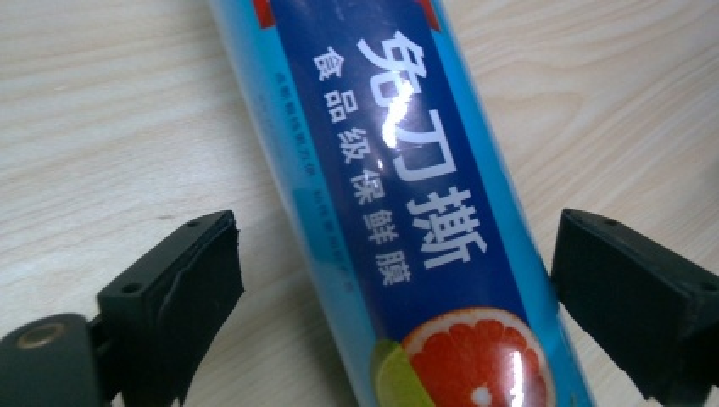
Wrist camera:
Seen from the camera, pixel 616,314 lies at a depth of 3 inches.
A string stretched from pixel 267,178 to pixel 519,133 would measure 4 inches.
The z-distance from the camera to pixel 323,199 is 3 inches.
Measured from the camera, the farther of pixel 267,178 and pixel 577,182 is pixel 577,182.
